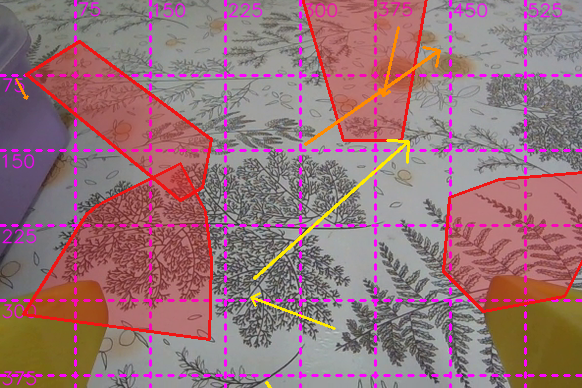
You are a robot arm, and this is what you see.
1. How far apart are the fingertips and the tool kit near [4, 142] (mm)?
164 mm
